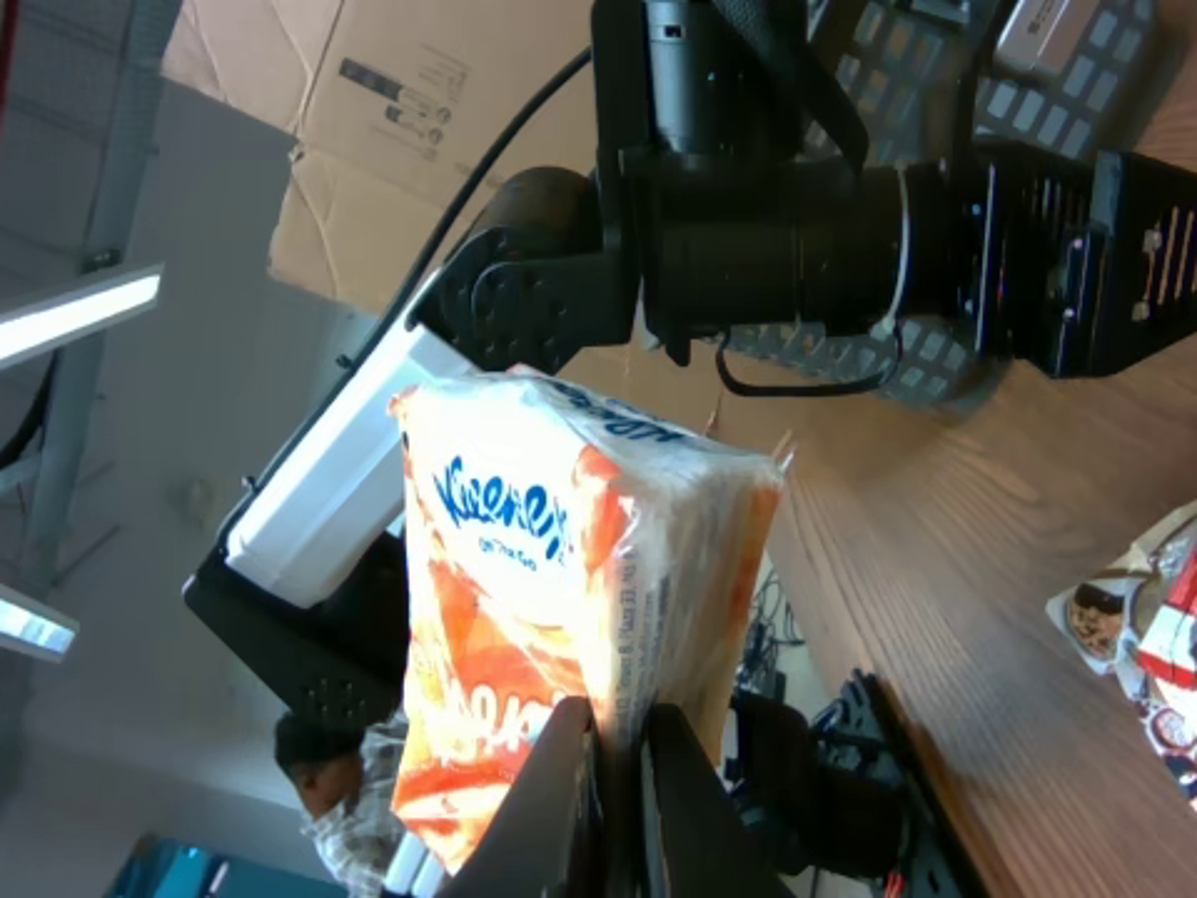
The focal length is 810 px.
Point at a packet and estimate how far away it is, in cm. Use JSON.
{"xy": [584, 515], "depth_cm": 8.9}
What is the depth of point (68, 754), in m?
4.22
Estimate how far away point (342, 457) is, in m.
0.36
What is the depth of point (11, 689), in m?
4.11
